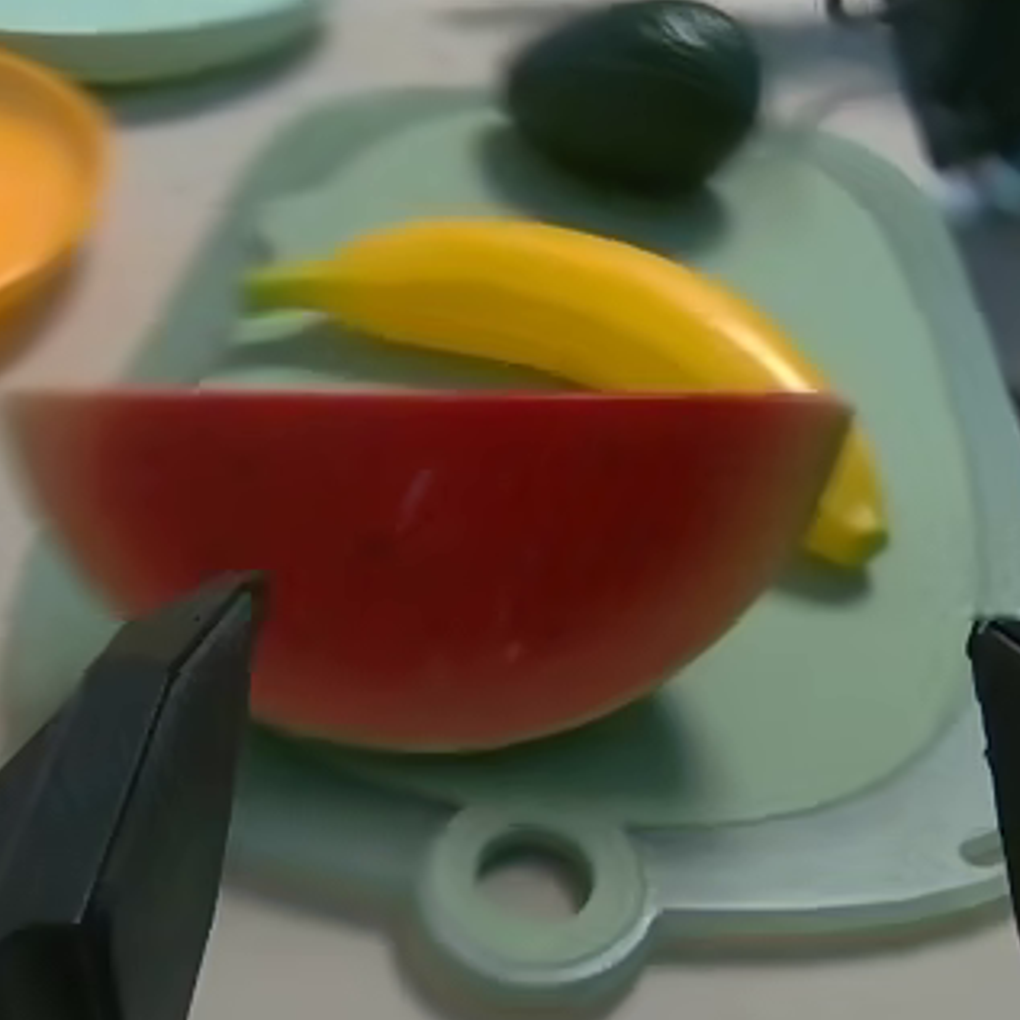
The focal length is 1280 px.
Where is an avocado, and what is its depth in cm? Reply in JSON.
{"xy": [641, 94], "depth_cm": 37.5}
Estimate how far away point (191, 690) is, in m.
0.10
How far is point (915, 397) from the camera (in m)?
0.32
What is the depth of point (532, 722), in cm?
21.6
